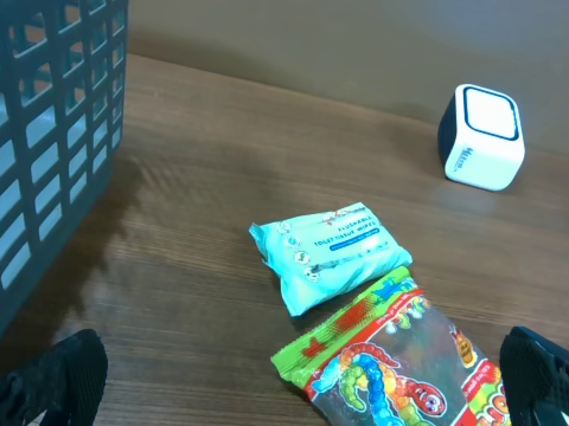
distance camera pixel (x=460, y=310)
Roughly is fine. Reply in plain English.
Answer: About 317 mm.
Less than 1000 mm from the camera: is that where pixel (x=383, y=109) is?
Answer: yes
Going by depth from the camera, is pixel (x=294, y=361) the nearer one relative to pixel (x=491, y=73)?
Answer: yes
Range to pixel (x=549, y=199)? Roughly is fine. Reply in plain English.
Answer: Estimated at 492 mm.
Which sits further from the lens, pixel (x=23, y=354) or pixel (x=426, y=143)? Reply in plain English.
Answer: The farther one is pixel (x=426, y=143).
